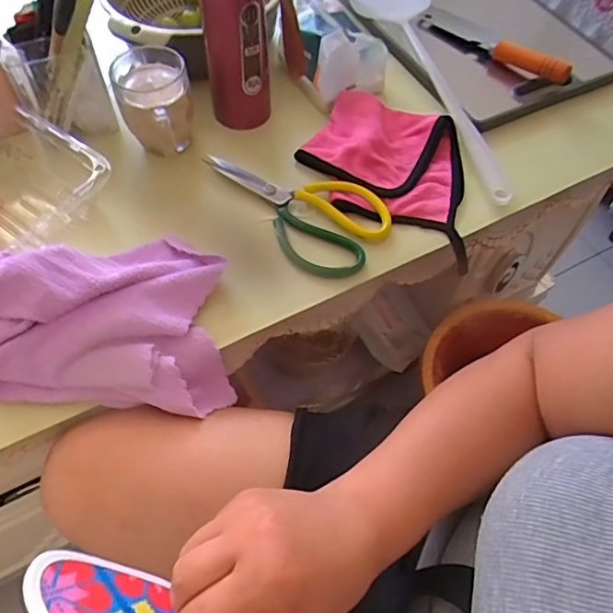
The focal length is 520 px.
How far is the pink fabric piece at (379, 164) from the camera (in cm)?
57.9
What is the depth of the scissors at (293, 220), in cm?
55.6
